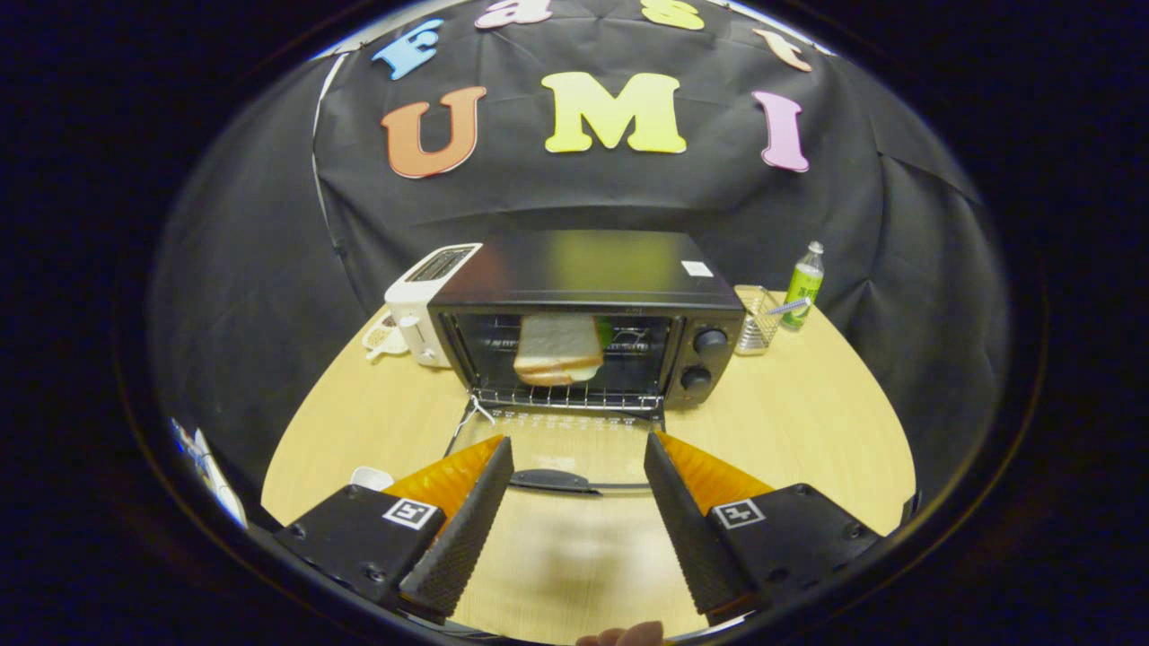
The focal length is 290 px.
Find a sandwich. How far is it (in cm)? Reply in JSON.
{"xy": [560, 339], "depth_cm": 32.2}
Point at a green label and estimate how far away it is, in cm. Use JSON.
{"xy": [803, 283], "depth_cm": 41.3}
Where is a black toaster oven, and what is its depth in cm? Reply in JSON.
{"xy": [548, 285], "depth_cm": 27.1}
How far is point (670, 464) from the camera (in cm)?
11.1
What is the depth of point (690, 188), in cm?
58.7
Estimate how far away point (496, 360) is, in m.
0.39
